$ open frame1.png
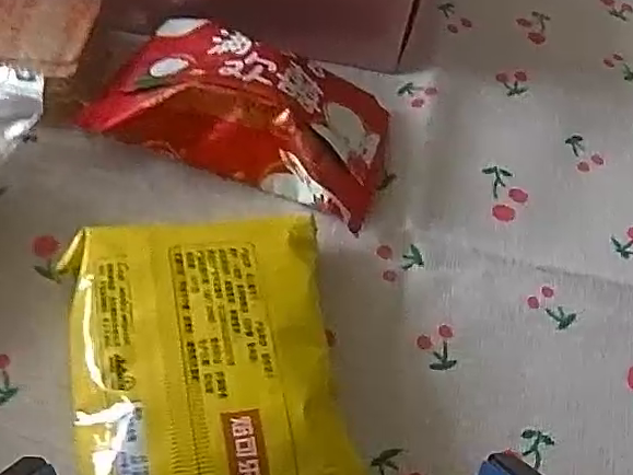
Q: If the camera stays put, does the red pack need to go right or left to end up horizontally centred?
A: Right.
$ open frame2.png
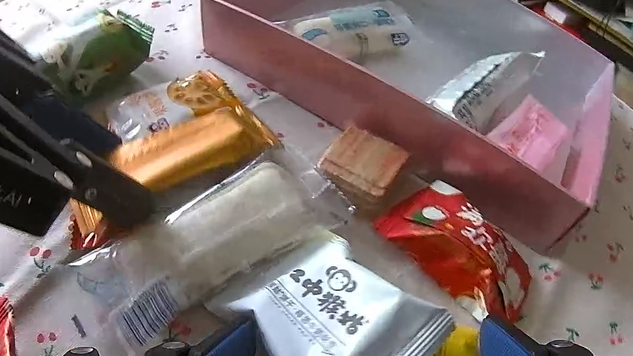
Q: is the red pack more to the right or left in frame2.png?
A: Right.
